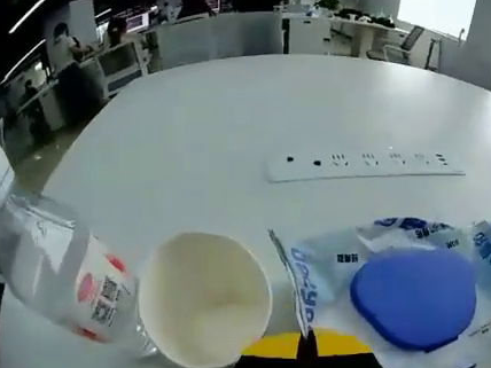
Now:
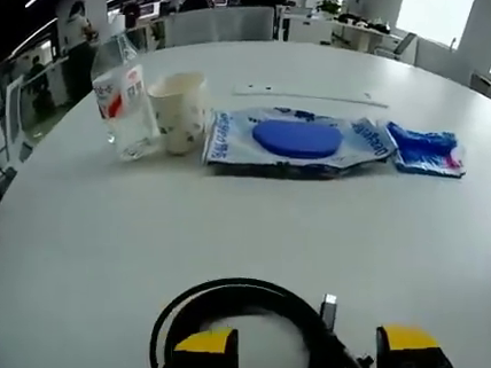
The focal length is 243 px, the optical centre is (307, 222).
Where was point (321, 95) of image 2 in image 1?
[393, 168]
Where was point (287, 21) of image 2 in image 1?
[286, 21]
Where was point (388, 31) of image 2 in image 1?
[392, 25]
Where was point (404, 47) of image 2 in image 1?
[412, 42]
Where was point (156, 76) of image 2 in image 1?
[144, 127]
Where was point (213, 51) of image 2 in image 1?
[216, 75]
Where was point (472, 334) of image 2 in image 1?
out of view
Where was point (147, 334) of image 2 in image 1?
out of view
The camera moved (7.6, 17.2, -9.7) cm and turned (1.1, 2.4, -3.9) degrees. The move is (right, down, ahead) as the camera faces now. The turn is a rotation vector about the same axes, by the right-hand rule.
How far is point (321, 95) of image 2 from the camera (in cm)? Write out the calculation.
In image 1: (393, 168)
Lens distortion: too large to triangulate
Depth ≈ 39.2 cm
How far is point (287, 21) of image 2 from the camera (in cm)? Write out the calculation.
In image 1: (286, 21)
Lens distortion: too large to triangulate
Depth ≈ 210.9 cm
